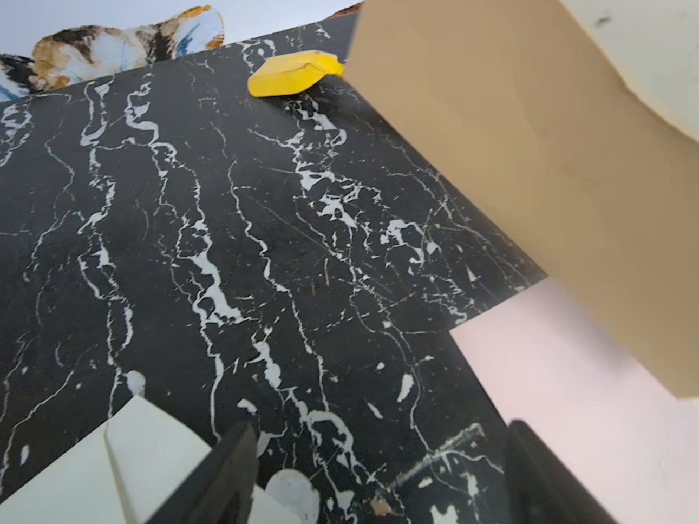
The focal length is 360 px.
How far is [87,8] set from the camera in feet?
1.222

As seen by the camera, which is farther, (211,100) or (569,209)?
(211,100)

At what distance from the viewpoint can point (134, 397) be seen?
0.210 meters

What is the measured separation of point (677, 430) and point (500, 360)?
0.092 metres

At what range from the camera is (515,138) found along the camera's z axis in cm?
12.2

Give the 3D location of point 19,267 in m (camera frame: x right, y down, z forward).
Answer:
(-0.221, 0.002, 0.268)

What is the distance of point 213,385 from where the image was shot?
0.215 metres

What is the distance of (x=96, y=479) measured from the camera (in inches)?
7.57

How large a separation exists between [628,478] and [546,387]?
50 millimetres

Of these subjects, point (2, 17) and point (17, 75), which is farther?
point (17, 75)

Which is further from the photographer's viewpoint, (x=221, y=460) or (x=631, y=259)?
(x=631, y=259)

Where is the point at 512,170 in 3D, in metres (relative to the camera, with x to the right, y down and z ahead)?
(0.061, -0.032, 0.128)

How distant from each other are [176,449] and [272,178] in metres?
0.182

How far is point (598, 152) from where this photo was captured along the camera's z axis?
4.17 inches

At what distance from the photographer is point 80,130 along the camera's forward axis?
34.4 centimetres

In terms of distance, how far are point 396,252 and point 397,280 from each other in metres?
0.021

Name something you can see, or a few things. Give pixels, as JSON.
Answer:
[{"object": "envelope", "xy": [170, 478]}]

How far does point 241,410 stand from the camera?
0.206m
